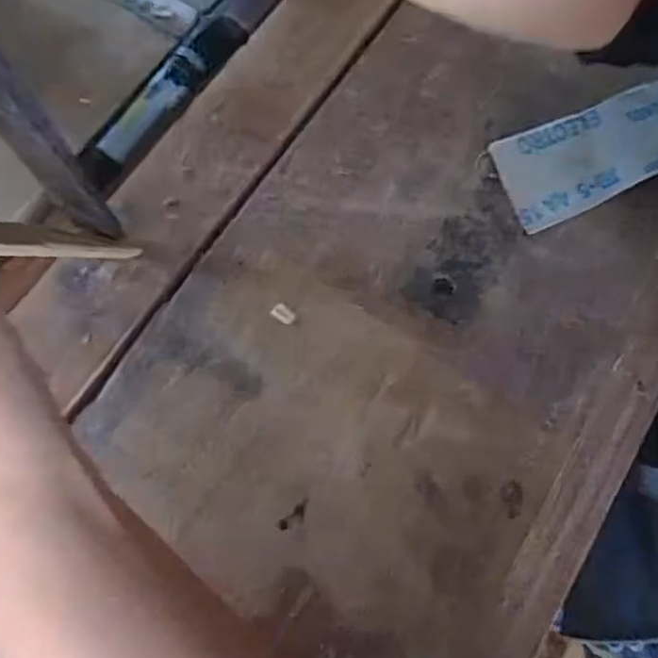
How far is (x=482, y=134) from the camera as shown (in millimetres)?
346

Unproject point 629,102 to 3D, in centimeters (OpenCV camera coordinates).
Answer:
(16.7, -12.5, 34.5)

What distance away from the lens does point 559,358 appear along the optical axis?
30.7 cm

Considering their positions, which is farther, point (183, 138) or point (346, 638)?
point (183, 138)

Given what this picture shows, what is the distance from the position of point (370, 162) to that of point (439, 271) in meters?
0.070

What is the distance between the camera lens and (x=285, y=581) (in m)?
0.286

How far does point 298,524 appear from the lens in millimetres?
293

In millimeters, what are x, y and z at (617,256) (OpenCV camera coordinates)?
(151, -37, 325)

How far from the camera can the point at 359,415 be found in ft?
1.004

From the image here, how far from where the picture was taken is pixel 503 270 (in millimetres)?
323

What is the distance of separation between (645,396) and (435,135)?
0.176m

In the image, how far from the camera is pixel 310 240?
334mm

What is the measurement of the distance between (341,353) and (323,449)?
0.047 meters

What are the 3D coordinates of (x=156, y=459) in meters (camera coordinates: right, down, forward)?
(-0.076, 0.059, 0.302)

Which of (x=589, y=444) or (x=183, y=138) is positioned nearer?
(x=589, y=444)

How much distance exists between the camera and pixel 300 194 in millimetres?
341

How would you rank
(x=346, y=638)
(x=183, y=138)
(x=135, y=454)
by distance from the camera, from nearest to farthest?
(x=346, y=638) → (x=135, y=454) → (x=183, y=138)

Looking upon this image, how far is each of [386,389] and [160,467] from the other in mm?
107

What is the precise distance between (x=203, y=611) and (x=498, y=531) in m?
0.147

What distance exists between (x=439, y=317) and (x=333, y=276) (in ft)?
0.186

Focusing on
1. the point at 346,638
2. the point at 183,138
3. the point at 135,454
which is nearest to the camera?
the point at 346,638

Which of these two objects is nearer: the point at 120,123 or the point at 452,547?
the point at 452,547

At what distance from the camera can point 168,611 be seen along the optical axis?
0.175 metres
